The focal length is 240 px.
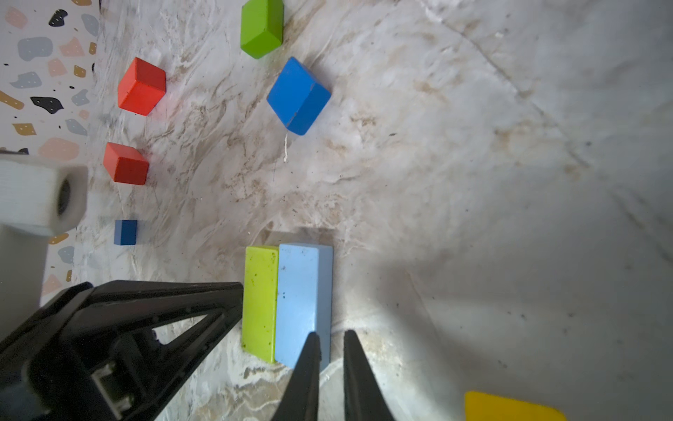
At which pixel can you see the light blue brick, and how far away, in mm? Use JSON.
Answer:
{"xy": [298, 298], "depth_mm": 125}

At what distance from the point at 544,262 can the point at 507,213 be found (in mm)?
19

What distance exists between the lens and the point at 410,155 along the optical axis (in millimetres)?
111

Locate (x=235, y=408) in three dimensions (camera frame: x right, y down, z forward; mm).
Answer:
(-69, 136, 171)

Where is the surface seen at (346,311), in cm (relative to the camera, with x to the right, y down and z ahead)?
(0.8, 5.1, 12.5)

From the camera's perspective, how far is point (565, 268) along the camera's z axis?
0.260 feet

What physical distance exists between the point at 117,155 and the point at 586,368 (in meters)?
0.397

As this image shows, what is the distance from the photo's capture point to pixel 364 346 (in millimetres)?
118

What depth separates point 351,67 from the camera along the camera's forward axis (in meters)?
0.133

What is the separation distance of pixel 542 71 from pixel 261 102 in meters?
0.160

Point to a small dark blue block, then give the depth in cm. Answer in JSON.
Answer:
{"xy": [125, 232], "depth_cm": 29.7}

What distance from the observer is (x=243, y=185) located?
0.182 metres

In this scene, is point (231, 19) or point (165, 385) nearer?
point (165, 385)

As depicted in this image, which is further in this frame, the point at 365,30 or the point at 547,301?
the point at 365,30

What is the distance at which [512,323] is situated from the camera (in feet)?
0.282

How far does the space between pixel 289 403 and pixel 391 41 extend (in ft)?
0.479

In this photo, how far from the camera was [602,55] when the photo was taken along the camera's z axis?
77 mm

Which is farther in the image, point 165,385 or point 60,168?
point 165,385

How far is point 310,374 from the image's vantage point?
7.0 cm
